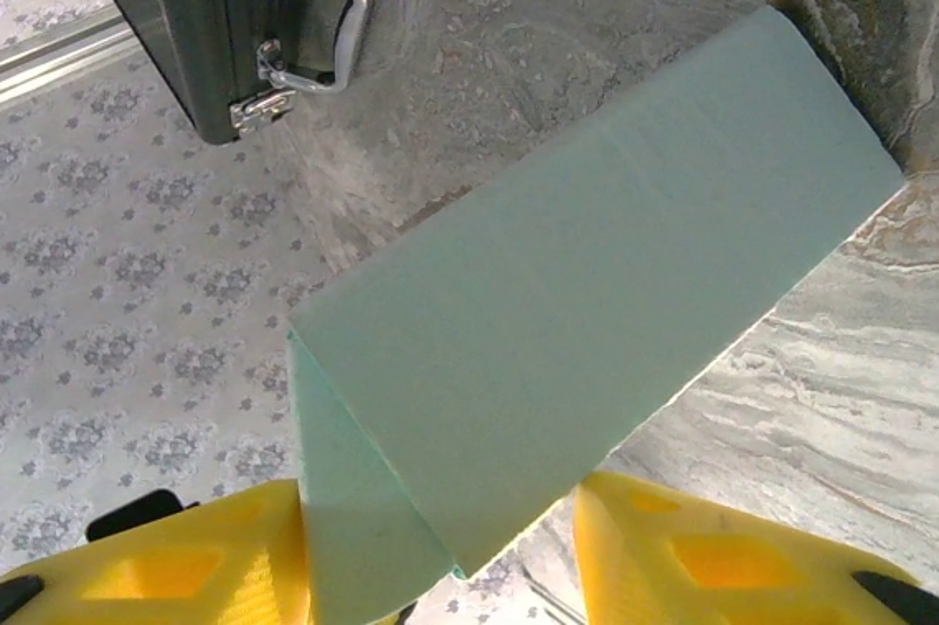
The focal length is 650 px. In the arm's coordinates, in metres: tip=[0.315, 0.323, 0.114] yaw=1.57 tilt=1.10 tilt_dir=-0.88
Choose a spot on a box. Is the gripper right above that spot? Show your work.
Box: pixel (571, 296)
Spot straight below the gripper: (875, 198)
Offset right in the picture ~ -0.012 m
Offset up in the picture ~ 0.014 m (measured parallel to the ground, though from here the point appears below the landing spot)
Picture right, in the arm's axes = (cos(yaw), sin(yaw)) = (cos(1.57), sin(1.57)) = (0.001, 1.000)
Picture up, in the arm's axes = (-sin(yaw), cos(yaw)) = (-1.000, 0.001)
Move = offset right * picture right + offset up * picture up = -0.012 * (0.001, 1.000) + 0.014 * (-1.000, 0.001) = (-0.014, -0.012) m
New position = tip + move = (0.315, 0.323) + (-0.014, -0.012) = (0.301, 0.311) m
Distance to move = sqrt((-0.014)**2 + (-0.012)**2) = 0.018 m
Lined up (within 0.02 m)? 0.018 < 0.02, so yes
